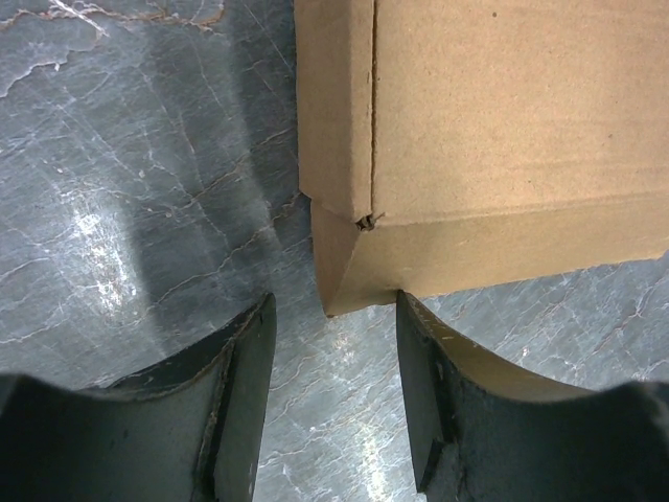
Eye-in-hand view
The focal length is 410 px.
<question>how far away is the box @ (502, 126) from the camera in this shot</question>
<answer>roughly 4.3 inches</answer>
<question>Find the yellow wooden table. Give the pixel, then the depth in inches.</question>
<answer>yellow wooden table not visible</answer>
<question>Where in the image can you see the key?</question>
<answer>not in the image</answer>
